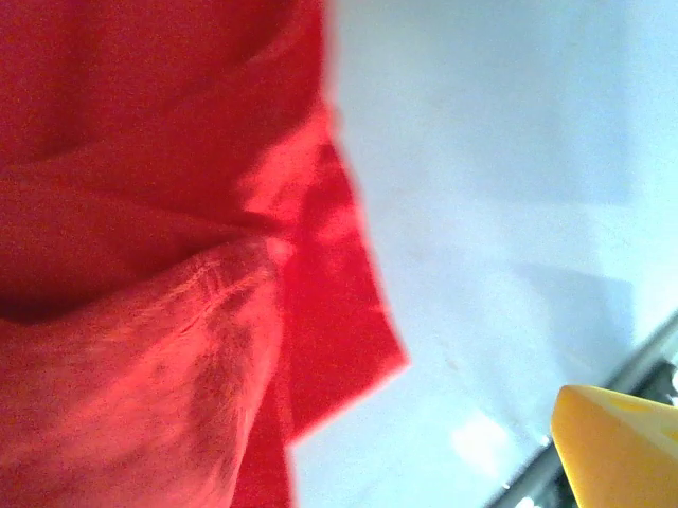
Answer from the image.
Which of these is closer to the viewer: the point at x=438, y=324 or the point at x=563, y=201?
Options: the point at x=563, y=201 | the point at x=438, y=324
the point at x=438, y=324
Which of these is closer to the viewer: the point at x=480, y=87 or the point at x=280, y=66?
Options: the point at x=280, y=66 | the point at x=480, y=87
the point at x=280, y=66
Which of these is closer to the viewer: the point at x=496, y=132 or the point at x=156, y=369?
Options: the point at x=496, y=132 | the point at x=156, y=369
the point at x=156, y=369
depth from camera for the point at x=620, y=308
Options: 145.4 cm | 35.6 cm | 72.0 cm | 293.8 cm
35.6 cm
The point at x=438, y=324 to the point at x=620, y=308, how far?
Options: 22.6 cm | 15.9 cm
22.6 cm
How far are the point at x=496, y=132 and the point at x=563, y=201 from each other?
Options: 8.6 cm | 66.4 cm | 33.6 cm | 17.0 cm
8.6 cm
